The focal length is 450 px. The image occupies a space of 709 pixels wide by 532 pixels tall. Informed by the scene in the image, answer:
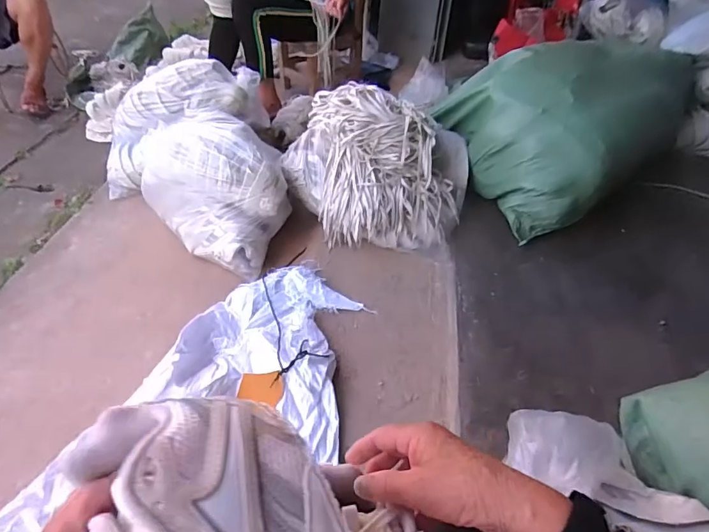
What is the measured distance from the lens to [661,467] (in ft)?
2.584

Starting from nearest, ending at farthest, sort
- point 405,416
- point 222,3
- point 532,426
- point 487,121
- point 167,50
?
1. point 532,426
2. point 405,416
3. point 487,121
4. point 222,3
5. point 167,50

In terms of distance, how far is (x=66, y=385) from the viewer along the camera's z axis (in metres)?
1.022

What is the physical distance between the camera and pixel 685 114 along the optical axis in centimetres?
170.2

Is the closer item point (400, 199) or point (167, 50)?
point (400, 199)

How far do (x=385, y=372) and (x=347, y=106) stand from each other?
2.366 feet

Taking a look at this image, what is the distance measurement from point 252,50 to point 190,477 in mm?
1790

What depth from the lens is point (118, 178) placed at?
1.539m

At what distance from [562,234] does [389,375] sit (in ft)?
2.420

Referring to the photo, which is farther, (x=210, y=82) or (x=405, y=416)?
(x=210, y=82)

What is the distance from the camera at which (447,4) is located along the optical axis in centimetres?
221.3

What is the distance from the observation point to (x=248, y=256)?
1204 millimetres

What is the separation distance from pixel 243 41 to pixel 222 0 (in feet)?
0.485

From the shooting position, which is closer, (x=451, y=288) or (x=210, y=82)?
(x=451, y=288)

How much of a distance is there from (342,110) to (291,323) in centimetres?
60.7

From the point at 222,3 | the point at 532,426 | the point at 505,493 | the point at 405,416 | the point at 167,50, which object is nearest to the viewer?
the point at 505,493

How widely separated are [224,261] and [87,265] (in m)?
0.417

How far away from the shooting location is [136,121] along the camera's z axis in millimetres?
1511

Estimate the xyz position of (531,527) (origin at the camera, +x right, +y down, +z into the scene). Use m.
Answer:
(0.110, 0.162, 0.282)

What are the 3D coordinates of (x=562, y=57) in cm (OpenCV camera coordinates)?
(60.3, -60.4, 131.8)

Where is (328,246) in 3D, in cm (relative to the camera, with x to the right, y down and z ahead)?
(-7.4, -5.6, 130.8)

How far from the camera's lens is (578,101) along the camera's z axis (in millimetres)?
1194

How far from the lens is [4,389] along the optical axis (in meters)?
1.008
